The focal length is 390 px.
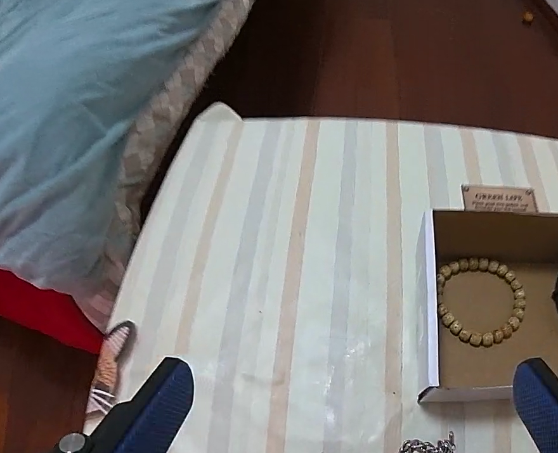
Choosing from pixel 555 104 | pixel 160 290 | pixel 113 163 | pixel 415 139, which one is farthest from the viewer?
pixel 555 104

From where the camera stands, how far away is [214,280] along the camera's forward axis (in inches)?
13.16

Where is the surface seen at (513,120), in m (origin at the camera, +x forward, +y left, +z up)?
(0.974, -0.682, 0.331)

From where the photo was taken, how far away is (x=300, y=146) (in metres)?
0.401

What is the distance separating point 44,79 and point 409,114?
0.955m

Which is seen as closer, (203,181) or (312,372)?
(312,372)

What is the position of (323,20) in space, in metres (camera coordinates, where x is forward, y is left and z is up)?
(1.433, -0.148, 0.845)

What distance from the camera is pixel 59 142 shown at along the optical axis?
1.108 ft

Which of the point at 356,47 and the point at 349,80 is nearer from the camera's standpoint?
the point at 349,80

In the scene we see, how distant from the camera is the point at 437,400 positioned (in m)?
0.230

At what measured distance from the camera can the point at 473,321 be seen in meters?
0.263

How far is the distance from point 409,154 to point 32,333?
101.1 cm

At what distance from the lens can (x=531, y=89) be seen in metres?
1.036

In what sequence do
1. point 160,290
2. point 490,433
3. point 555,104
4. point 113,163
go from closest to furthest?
point 490,433, point 160,290, point 113,163, point 555,104

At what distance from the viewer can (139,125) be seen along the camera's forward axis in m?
0.487

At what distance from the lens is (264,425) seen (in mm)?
259

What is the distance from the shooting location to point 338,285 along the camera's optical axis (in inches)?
12.13

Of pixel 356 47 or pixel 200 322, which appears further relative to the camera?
pixel 356 47

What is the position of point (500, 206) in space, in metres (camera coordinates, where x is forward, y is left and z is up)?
(0.316, -0.202, 0.020)

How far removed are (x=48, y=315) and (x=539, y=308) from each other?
65.1 centimetres

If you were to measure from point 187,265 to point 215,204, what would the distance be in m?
0.068

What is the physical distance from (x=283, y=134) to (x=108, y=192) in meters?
0.202

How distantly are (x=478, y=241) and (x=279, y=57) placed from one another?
3.996 ft
